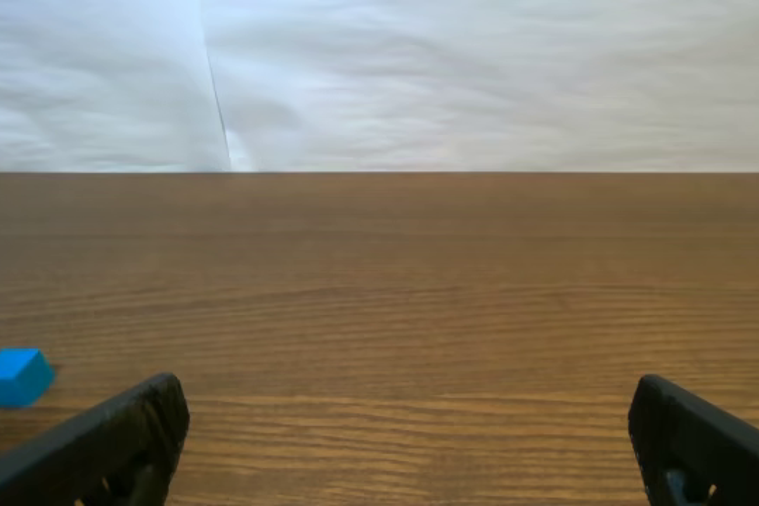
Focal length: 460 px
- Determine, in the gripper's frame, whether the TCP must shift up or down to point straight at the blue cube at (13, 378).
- It's down in the gripper's frame.
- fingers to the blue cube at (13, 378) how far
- My estimate: 0.321 meters.
